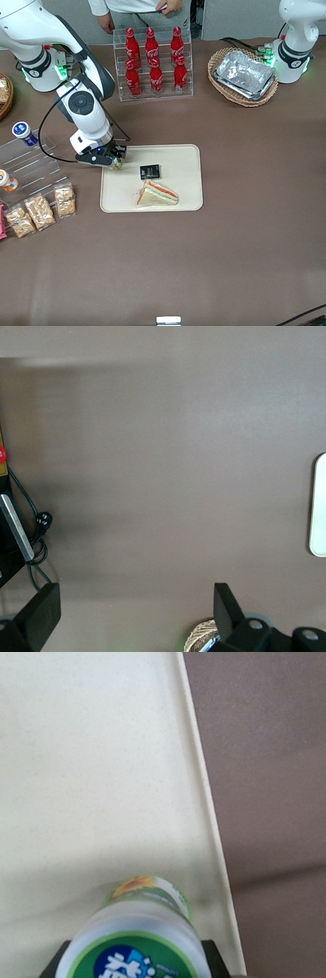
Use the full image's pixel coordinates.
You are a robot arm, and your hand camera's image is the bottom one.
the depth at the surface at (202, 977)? It's about 11.4 centimeters away.
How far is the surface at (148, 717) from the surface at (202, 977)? Just about 14.4 centimeters.
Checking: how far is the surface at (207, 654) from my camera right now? Its depth is about 20.3 centimeters.
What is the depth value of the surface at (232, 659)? It's 20.3 centimeters away.
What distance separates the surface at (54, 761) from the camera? Approximately 20.8 centimeters.
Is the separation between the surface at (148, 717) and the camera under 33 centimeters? yes
